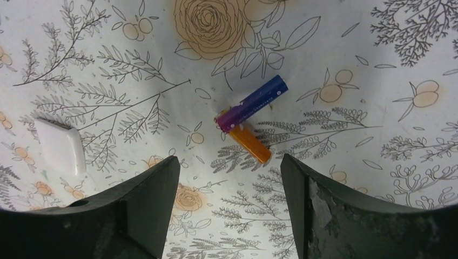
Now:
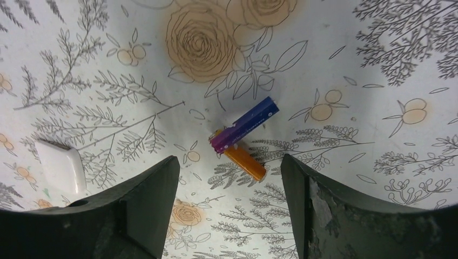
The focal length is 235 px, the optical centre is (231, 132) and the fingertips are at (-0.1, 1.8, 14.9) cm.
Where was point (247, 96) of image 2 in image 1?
[256, 75]
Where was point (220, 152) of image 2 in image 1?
[226, 131]
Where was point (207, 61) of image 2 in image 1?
[215, 37]
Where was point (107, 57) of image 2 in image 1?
[112, 31]
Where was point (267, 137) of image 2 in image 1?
[274, 119]
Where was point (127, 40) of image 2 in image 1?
[134, 12]
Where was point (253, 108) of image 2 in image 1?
[261, 87]
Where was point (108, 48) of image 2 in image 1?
[113, 21]
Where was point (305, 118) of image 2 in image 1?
[314, 99]
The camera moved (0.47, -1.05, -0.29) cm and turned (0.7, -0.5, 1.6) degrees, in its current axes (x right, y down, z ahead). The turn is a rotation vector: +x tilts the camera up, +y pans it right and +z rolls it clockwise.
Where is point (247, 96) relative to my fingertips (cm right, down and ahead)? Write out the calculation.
In image 1: (256, 75)
Lens distortion: small
Corrected for the turn = (256, 75) rotated by (-0.7, 0.5, -1.6) degrees = (256, 77)
Parallax in y = 77 - 96 = -19 px
Pixels from centre = 77 - 132 = -55 px
Depth = (focal length * move down - pixels from centre * move ahead) / parallax = (235 * (-1.05) - (-55) * (-0.29)) / (-19) = (-246.75 - 15.95) / (-19) = -262.7 / (-19) = 13.8 cm
Right of the camera = (x - centre x) * depth / focal length = (247 - 231) * 13.8 / 235 = 0.9 cm
Down from the camera = (y - centre y) * depth / focal length = (96 - 132) * 13.8 / 235 = -2.1 cm
From the fingertips = (right, down, depth) - fingertips = (0.9, -2.1, 13.8) - (-0.1, 1.8, 14.9) = (1.0, -3.9, -1.1) cm
Between the fingers? no
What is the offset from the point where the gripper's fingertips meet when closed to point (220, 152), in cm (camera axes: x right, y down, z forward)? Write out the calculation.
In image 1: (226, 131)
Lens distortion: small
Corrected for the turn = (226, 131) rotated by (-0.7, 0.5, -1.6) degrees = (228, 134)
Parallax in y = 134 - 152 = -18 px
Pixels from centre = 134 - 132 = 2 px
Depth = (focal length * move down - pixels from centre * move ahead) / parallax = (235 * (-1.05) - 2 * (-0.29)) / (-18) = (-246.75 - (-0.58)) / (-18) = -246.17 / (-18) = 13.7 cm
Right of the camera = (x - centre x) * depth / focal length = (220 - 231) * 13.7 / 235 = -0.6 cm
Down from the camera = (y - centre y) * depth / focal length = (152 - 132) * 13.7 / 235 = 1.2 cm
From the fingertips = (right, down, depth) - fingertips = (-0.6, 1.2, 13.7) - (-0.1, 1.8, 14.9) = (-0.5, -0.6, -1.2) cm
Between the fingers? maybe
